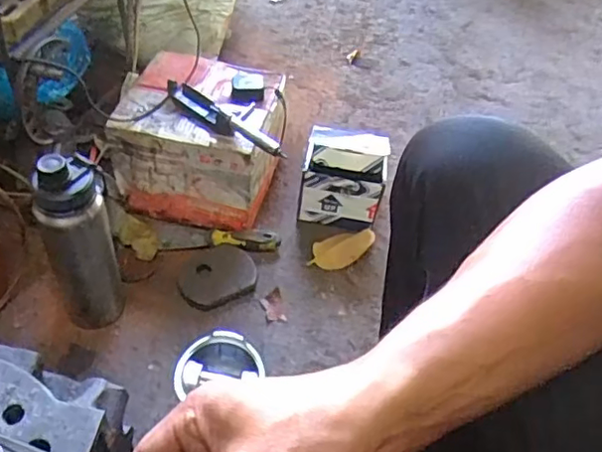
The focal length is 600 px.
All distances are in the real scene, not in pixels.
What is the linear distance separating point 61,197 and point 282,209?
41.8 cm

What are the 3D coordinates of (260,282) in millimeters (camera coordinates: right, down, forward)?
(-59, 82, 865)

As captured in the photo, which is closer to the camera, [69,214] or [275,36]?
[69,214]

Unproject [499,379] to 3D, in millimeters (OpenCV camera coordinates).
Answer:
(100, 78, 311)

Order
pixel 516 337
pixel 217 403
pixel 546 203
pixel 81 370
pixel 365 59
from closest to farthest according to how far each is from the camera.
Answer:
1. pixel 217 403
2. pixel 516 337
3. pixel 546 203
4. pixel 81 370
5. pixel 365 59

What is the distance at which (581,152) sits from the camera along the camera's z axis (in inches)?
44.87

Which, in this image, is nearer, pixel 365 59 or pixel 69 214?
pixel 69 214

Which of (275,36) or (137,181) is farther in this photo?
(275,36)

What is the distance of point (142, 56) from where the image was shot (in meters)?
1.20

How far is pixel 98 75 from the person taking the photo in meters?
1.20

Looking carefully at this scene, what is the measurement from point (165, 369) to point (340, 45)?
0.86m

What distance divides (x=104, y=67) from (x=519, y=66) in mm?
880

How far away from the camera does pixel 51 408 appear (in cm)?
33.2

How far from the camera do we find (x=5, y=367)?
1.136 feet

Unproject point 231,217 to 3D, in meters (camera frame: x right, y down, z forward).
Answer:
(-0.105, -0.014, 0.898)

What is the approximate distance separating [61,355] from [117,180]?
27.7cm

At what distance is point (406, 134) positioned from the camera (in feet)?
3.71

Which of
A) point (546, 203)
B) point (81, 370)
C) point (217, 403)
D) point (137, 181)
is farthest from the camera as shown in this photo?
point (137, 181)

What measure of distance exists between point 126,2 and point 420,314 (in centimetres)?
77.9

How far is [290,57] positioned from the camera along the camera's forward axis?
1.28m

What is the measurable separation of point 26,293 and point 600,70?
1229 mm

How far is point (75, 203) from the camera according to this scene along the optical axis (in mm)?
640

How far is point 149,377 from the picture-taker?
0.76 metres
